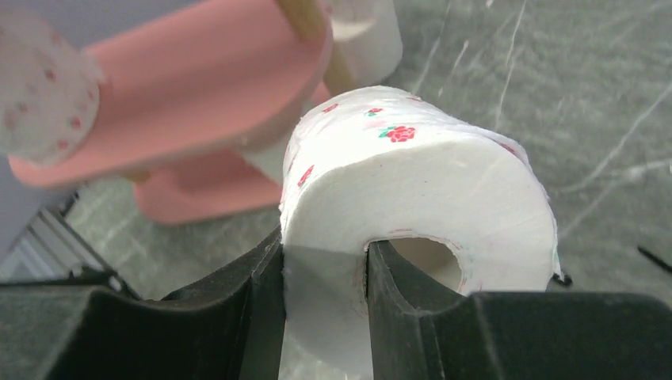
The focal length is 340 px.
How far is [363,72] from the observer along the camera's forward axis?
469 millimetres

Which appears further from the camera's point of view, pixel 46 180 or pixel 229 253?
pixel 229 253

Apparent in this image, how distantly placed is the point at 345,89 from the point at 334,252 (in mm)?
290

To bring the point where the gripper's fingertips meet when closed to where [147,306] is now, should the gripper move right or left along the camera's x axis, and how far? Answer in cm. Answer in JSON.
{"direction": "left", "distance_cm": 1.8}

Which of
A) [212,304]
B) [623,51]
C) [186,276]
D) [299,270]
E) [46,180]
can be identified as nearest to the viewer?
[212,304]

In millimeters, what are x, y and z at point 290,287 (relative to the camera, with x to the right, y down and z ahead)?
(-19, 36, 123)

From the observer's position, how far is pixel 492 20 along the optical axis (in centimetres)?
47.2

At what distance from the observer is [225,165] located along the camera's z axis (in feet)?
1.634

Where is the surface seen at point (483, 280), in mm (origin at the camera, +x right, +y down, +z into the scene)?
(51, 34, 125)

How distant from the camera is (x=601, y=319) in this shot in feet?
0.103

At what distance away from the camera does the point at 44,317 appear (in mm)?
32

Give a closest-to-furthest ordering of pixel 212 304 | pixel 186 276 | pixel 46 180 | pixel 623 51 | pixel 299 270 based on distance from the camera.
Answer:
pixel 212 304
pixel 299 270
pixel 46 180
pixel 623 51
pixel 186 276

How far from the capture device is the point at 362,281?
0.124m

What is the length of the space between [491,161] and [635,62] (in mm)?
431

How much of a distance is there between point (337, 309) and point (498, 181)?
2.86 inches

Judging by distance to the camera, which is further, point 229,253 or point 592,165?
point 229,253

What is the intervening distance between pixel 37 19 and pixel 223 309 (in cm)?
39.4

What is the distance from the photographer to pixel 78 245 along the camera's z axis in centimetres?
57.9

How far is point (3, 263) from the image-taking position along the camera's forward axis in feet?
2.030

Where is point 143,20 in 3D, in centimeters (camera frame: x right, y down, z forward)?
(-37.6, -31.7, 64.5)

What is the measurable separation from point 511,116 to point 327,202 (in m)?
0.384

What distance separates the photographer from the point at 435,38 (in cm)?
49.2

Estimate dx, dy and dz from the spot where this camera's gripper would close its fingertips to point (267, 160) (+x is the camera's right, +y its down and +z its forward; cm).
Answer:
(-7.6, -4.9, 22.6)

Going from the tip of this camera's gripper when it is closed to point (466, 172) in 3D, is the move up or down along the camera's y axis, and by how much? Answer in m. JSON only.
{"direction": "up", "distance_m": 0.024}

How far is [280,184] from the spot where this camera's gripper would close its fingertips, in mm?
314

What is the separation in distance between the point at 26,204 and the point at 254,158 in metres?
0.549

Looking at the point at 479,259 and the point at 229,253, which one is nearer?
the point at 479,259
